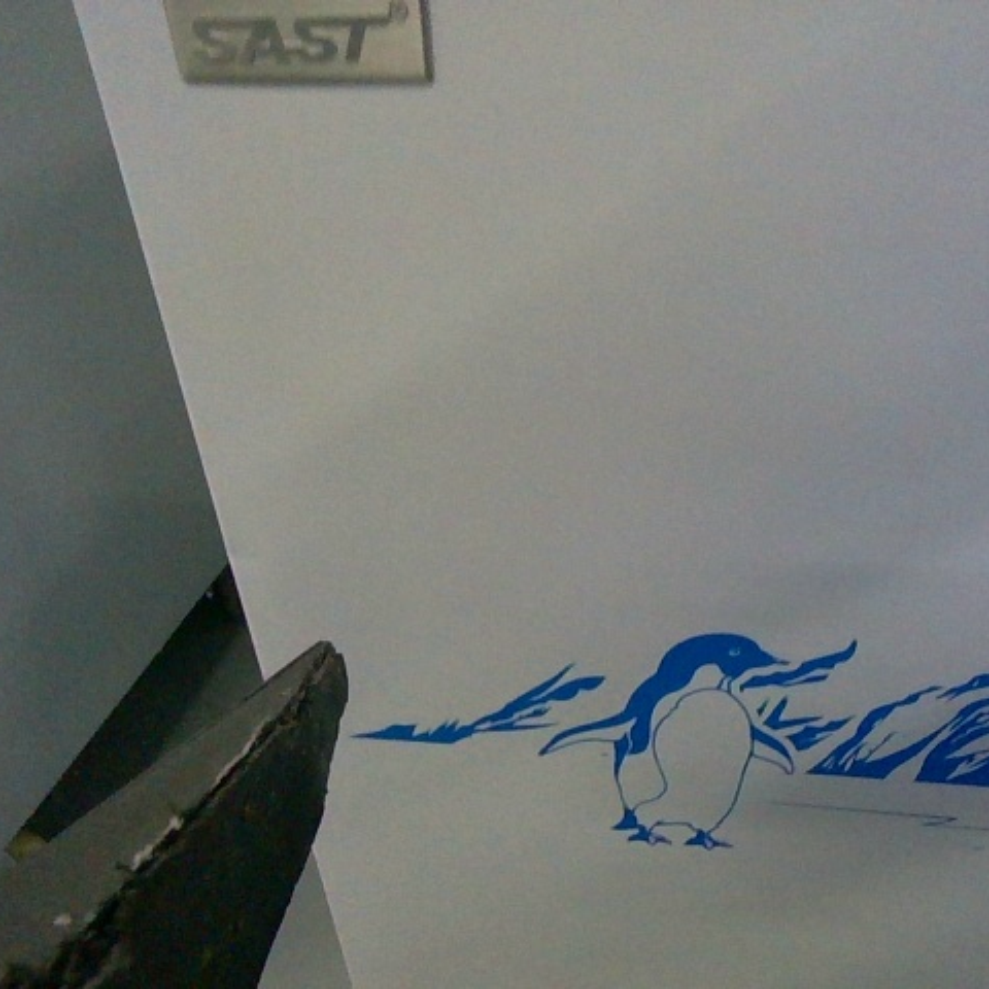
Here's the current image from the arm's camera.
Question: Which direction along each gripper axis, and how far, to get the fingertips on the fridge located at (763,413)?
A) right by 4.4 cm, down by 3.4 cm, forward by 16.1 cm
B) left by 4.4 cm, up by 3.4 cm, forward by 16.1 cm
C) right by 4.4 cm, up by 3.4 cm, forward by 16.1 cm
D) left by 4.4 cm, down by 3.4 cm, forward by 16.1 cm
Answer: A

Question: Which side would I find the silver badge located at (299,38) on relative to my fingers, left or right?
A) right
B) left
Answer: B

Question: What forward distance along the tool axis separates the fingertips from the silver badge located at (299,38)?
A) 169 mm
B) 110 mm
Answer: A

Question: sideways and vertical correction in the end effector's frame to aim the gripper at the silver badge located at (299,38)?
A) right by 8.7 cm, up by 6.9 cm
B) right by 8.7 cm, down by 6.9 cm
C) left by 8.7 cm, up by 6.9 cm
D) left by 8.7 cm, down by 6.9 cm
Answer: C

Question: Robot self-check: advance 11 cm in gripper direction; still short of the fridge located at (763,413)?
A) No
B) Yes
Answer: B

